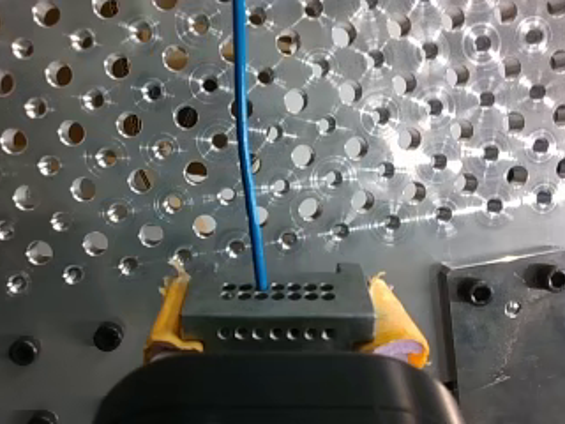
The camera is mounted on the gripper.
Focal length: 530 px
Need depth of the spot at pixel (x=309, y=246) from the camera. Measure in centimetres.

20.2

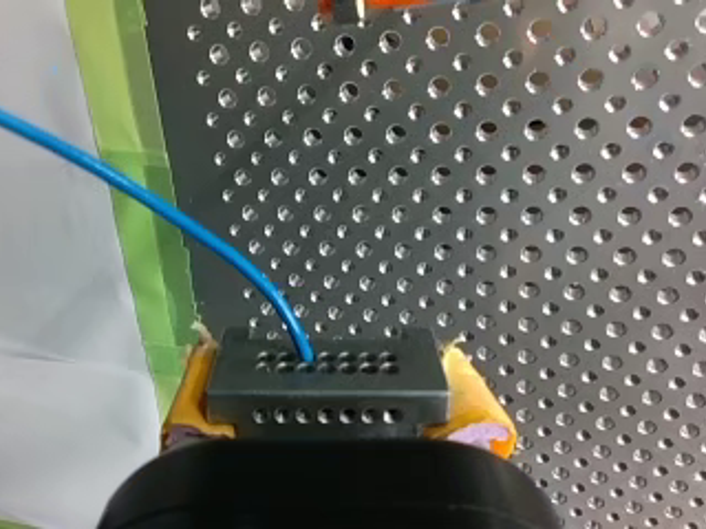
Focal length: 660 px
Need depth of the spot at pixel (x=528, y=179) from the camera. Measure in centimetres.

30.5

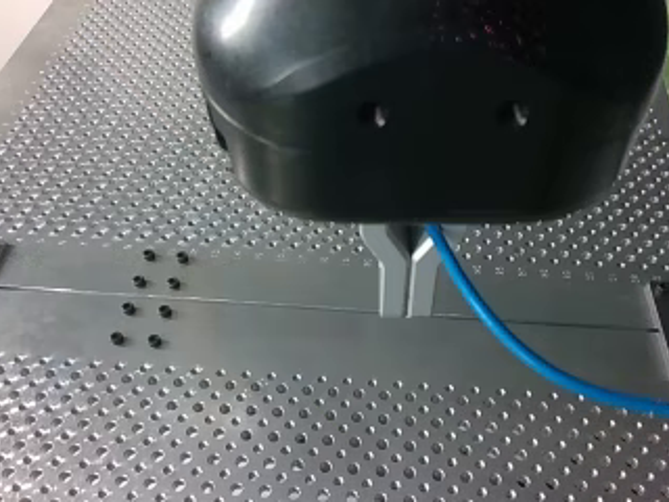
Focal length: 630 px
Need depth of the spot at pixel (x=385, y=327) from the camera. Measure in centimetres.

52.8

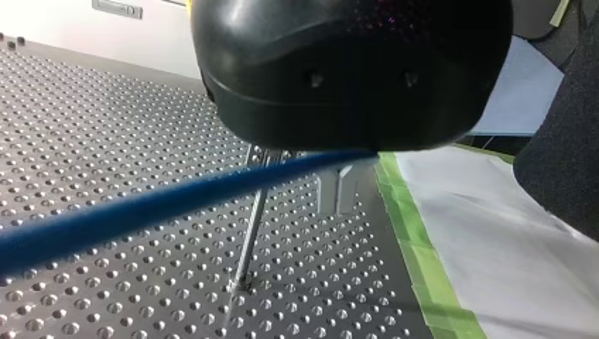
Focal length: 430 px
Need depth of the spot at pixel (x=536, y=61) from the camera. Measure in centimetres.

103.3

